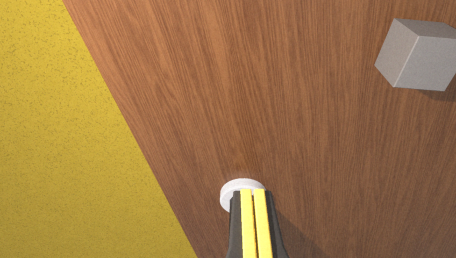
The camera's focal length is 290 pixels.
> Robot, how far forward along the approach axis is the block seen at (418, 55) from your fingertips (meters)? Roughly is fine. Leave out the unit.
0.22
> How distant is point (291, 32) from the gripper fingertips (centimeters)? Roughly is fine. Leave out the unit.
29
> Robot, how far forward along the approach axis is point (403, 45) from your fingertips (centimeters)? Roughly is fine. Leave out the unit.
23
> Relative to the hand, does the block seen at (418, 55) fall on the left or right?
right
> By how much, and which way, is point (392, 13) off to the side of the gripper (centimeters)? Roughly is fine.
19 right
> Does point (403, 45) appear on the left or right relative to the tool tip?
right
